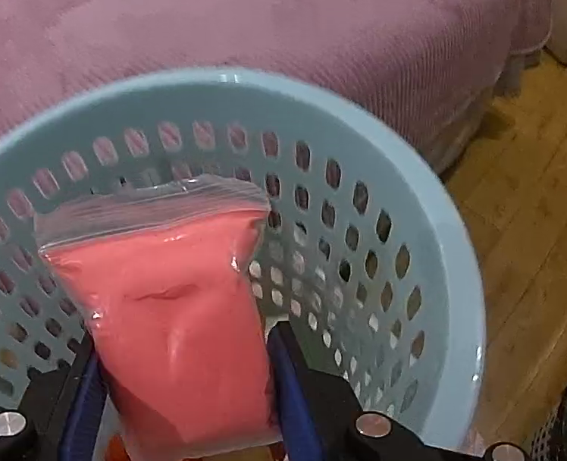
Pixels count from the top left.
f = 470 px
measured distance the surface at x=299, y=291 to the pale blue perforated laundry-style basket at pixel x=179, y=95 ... 158 mm
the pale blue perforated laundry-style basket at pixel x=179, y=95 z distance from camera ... 244 mm
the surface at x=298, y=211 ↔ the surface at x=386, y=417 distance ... 200 mm
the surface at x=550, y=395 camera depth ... 755 mm
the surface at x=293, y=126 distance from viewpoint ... 235 mm
